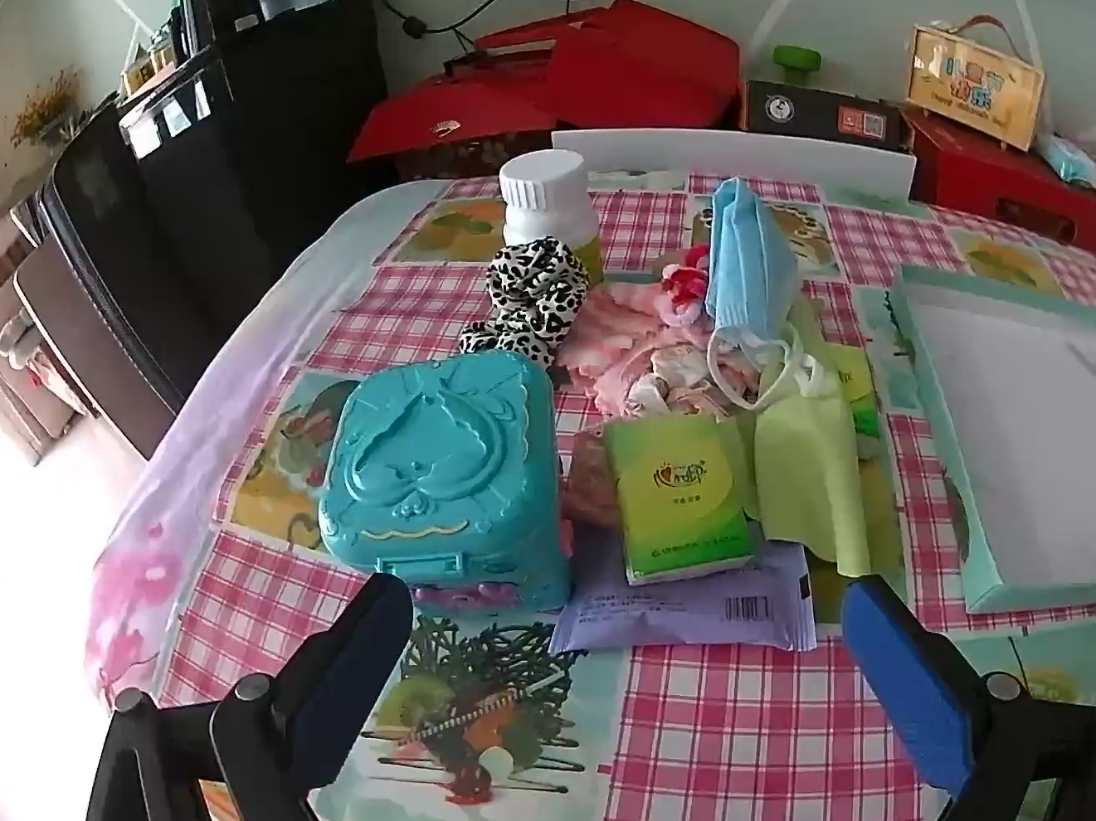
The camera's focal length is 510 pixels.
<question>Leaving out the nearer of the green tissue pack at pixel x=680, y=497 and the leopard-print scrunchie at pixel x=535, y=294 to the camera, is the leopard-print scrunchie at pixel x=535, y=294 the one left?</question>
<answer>yes</answer>
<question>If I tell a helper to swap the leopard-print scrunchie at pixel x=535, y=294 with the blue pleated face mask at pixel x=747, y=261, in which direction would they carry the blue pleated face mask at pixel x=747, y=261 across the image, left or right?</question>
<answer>left</answer>
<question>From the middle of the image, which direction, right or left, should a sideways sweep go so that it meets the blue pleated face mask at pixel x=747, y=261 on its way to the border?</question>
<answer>right</answer>
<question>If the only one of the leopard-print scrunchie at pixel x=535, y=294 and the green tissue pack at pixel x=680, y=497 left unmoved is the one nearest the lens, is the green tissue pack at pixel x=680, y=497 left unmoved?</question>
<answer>yes</answer>
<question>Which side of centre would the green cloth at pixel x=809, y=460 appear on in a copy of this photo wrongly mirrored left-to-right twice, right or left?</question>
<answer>right</answer>
